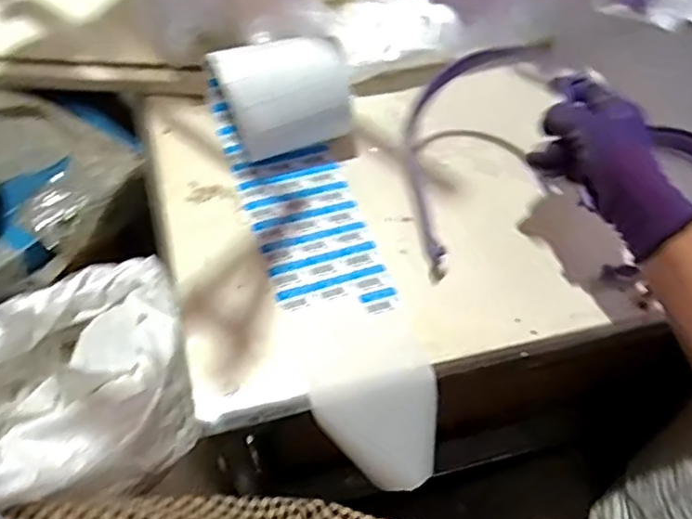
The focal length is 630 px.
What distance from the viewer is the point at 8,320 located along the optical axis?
1.998 feet

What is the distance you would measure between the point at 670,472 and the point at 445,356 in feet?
1.46

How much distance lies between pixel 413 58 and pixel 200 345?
38.1 centimetres

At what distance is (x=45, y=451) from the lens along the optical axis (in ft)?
1.79

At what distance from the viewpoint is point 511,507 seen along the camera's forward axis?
3.256 feet

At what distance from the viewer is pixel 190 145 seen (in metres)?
0.67

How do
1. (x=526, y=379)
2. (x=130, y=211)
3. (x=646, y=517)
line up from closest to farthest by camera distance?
1. (x=130, y=211)
2. (x=646, y=517)
3. (x=526, y=379)

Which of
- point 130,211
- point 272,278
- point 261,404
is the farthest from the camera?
point 130,211

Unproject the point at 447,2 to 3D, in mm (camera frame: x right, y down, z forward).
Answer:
(116, -294, 735)

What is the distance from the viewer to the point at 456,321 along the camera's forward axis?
0.58 meters

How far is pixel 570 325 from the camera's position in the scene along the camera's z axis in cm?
57.8

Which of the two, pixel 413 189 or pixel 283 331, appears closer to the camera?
pixel 283 331

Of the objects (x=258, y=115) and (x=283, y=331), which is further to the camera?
(x=258, y=115)

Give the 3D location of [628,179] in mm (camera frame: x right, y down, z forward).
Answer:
(224, -63, 507)

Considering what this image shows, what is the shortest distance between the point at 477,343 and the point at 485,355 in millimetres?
14

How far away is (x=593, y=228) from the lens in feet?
2.01

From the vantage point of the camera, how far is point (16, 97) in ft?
2.27

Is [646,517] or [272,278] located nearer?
[272,278]

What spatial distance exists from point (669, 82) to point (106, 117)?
702mm

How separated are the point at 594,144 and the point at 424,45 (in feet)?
0.86

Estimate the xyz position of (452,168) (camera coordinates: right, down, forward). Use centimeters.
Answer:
(11.4, -9.7, 68.3)

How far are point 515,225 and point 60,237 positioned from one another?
45.2 cm

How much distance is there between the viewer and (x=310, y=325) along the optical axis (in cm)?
55.5
